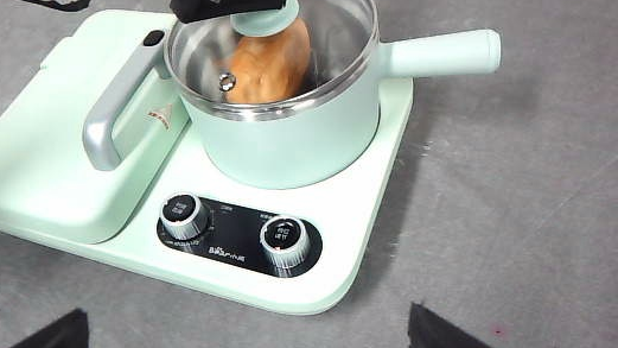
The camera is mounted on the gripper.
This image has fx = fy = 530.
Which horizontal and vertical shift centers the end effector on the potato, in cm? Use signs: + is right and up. (+1.5, +1.9)
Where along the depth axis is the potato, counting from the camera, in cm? 38.9
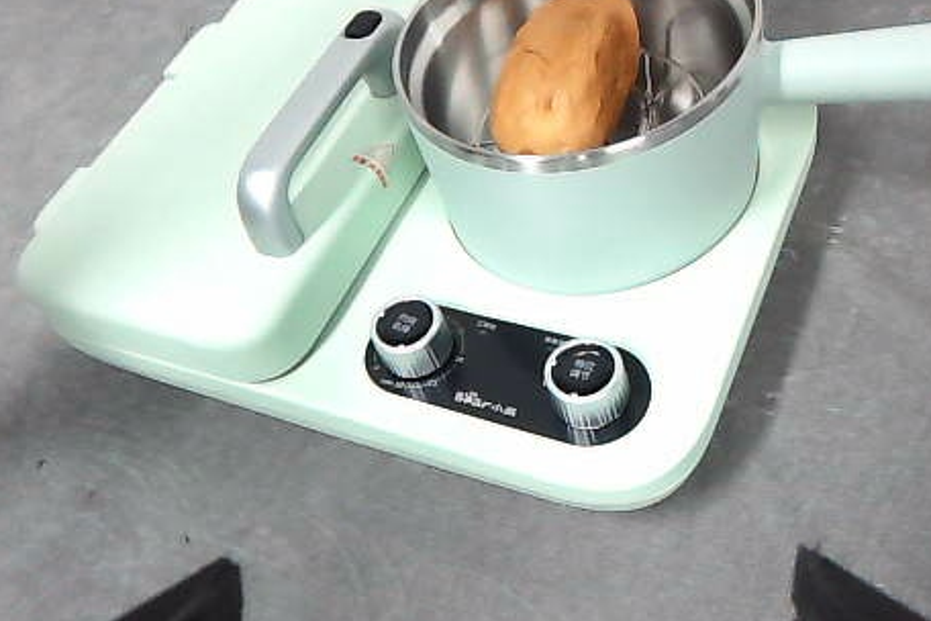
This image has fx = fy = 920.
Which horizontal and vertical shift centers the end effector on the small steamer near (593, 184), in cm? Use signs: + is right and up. (+2.9, +0.8)
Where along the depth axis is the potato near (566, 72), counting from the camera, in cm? 38.2
